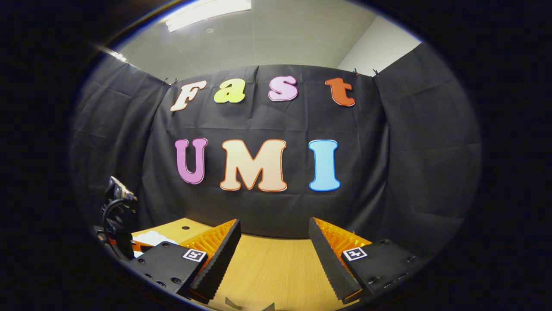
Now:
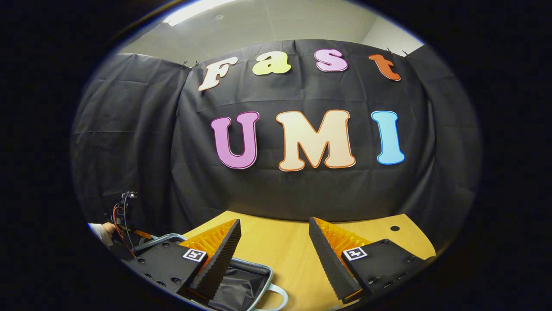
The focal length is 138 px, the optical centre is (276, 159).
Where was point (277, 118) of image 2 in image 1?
[223, 145]
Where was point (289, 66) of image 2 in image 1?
[243, 96]
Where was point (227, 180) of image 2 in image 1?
[184, 191]
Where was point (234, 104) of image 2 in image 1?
[193, 129]
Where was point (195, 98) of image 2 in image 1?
[167, 117]
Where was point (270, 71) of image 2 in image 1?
[227, 99]
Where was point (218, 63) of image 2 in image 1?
[191, 85]
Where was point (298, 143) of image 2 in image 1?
[236, 168]
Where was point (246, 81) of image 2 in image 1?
[206, 108]
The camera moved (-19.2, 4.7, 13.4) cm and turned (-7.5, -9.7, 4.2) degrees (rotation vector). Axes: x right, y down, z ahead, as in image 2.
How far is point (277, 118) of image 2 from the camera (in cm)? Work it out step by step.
In image 1: (223, 145)
Lens distortion: too large to triangulate
Depth ≈ 64.2 cm
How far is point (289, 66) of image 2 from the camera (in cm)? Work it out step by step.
In image 1: (243, 96)
Lens distortion: too large to triangulate
Depth ≈ 63.9 cm
